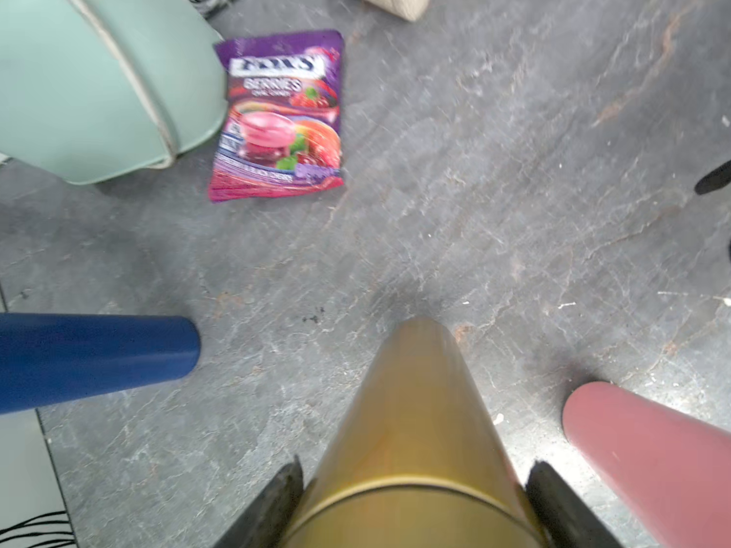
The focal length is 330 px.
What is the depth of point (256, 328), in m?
0.346
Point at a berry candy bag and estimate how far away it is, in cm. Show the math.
Pixel: (277, 156)
Edges: (275, 35), (275, 197)
Apparent size = 197 - 35 = 162 px
Actual size ≈ 16.3 cm
Depth = focal length * actual size / apparent size = 330 * 16.3 / 162 = 33.2 cm
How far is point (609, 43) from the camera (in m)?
0.313
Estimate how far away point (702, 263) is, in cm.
28.8
